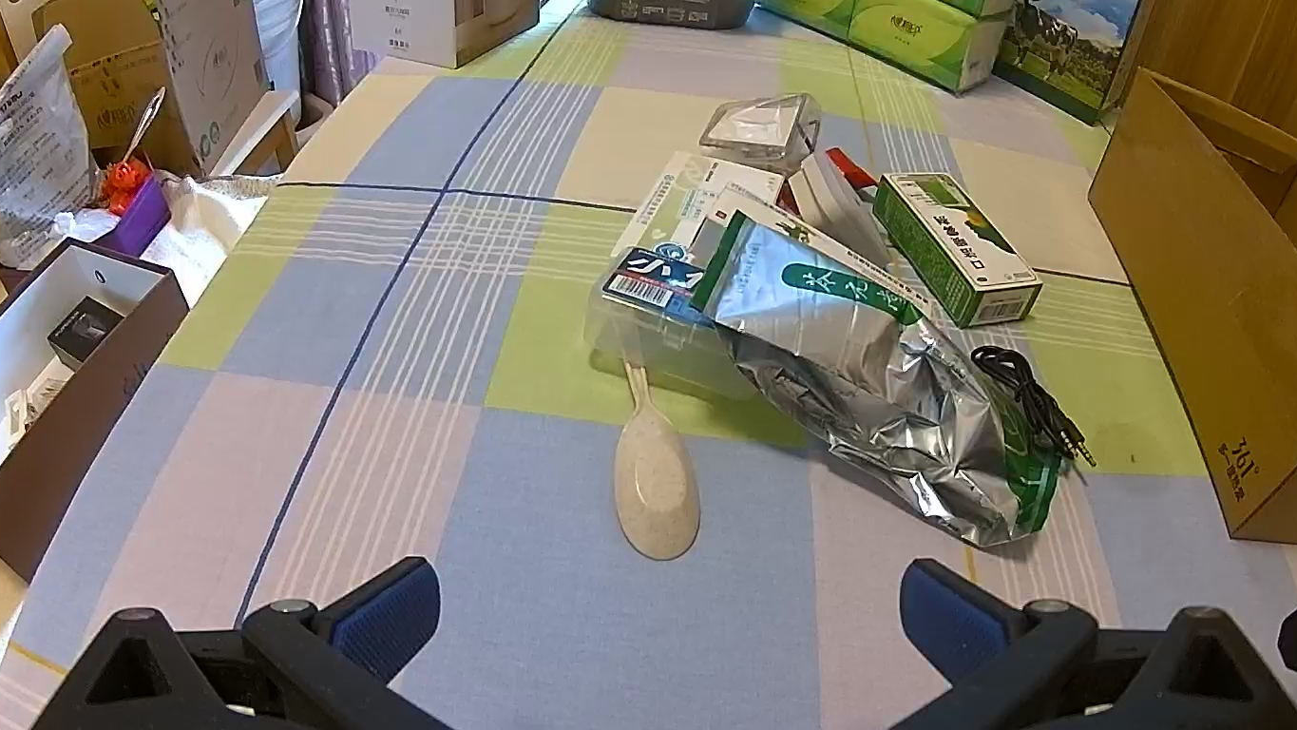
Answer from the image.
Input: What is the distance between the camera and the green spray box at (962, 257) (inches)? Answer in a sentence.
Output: The green spray box at (962, 257) has a depth from the camera of 14.9 in.
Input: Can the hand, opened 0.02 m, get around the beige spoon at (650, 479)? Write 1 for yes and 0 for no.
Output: 0
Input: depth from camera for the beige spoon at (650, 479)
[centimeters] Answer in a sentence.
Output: The camera is separated from the beige spoon at (650, 479) by 27.5 cm.
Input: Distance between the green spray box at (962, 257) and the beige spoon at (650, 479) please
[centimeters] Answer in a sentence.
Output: distance from the green spray box at (962, 257) to the beige spoon at (650, 479) is roughly 23.1 cm
